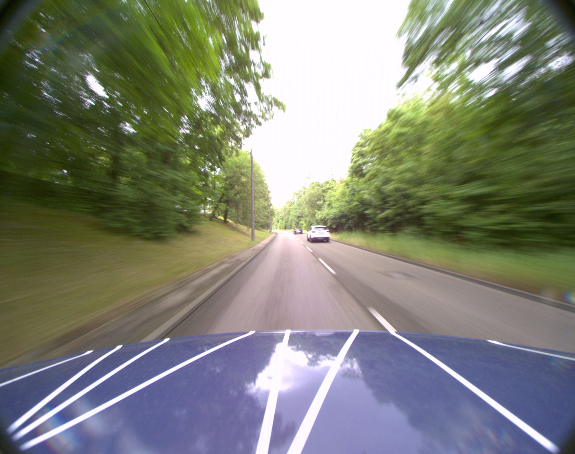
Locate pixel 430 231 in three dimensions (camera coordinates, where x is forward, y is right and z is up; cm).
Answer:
(979, 690, -11)

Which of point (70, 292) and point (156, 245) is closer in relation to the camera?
point (70, 292)

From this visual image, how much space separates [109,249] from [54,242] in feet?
3.95

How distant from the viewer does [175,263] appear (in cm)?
739

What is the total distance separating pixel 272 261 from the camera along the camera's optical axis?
395 inches

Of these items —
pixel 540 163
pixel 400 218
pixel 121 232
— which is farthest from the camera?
pixel 400 218

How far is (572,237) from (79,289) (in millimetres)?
11800

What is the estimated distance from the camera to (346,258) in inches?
403

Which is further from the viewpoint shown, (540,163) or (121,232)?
(121,232)

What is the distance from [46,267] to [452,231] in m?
12.3

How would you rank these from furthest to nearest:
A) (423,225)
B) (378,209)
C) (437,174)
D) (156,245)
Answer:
(378,209) → (423,225) → (437,174) → (156,245)

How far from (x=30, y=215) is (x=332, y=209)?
24737 mm

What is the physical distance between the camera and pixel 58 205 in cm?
776

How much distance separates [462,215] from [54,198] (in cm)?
1589

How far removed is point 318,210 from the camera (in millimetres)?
32254

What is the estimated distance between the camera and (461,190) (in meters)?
7.19

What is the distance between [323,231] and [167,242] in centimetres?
1186

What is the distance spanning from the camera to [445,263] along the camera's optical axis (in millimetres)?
6700

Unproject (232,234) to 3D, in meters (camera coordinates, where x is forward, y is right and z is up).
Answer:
(20.09, -5.54, -0.52)

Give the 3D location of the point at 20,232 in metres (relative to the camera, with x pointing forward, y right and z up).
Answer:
(5.17, -6.86, -0.09)

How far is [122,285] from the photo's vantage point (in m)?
4.88

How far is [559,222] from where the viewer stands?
17.1 ft
